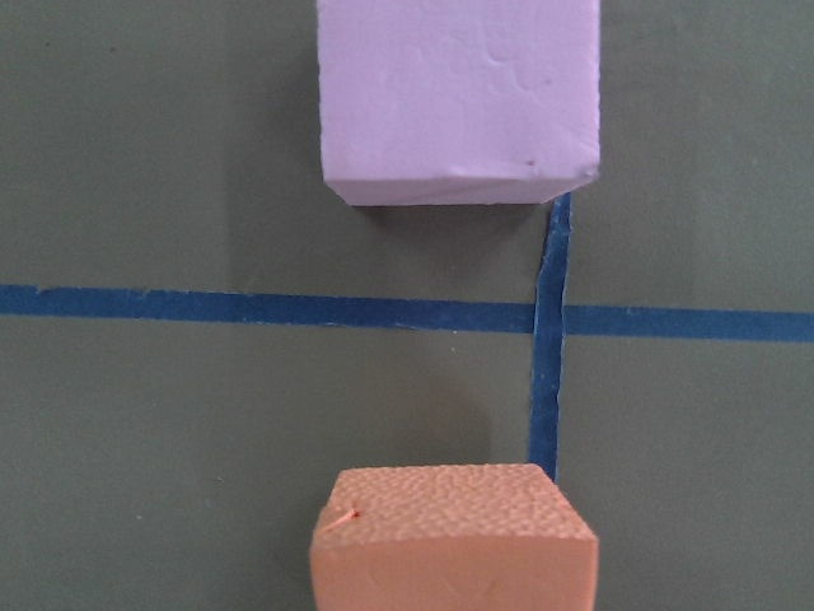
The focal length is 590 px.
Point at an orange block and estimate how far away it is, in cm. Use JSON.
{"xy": [452, 541], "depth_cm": 11.8}
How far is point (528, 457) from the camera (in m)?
0.20
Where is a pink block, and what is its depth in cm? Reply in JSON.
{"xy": [458, 94], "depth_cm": 12.9}
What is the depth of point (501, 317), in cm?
19.1
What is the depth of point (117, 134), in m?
0.19
